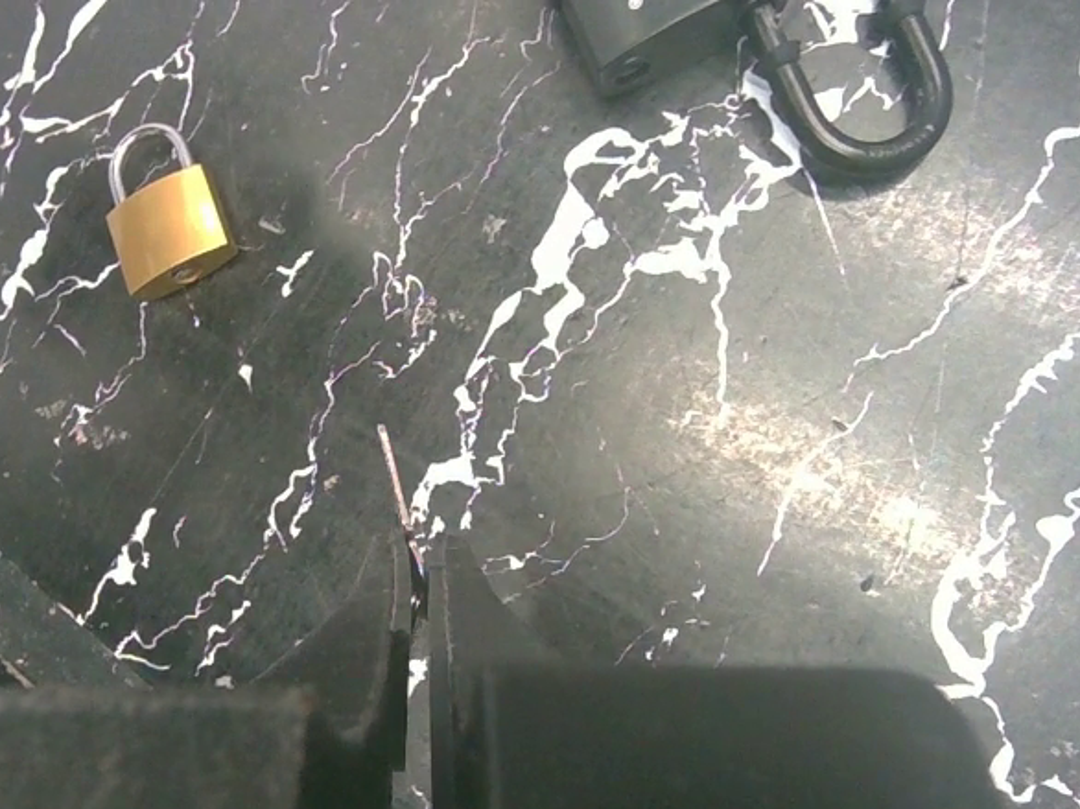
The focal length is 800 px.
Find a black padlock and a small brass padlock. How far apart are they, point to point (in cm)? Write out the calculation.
Black padlock: pixel (832, 72), depth ≈ 21.3 cm
Small brass padlock: pixel (164, 223), depth ≈ 24.8 cm
Offset in the image plane ≈ 19.3 cm
Depth offset = 24.8 - 21.3 = 3.5 cm
Straight-line distance = √(offset in the image plane² + depth offset²) = √(19.3² + 3.5²) = 19.6 cm
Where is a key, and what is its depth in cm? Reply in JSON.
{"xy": [393, 472], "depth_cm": 23.0}
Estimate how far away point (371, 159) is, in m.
0.246
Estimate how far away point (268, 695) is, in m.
0.034
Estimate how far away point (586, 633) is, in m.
0.213
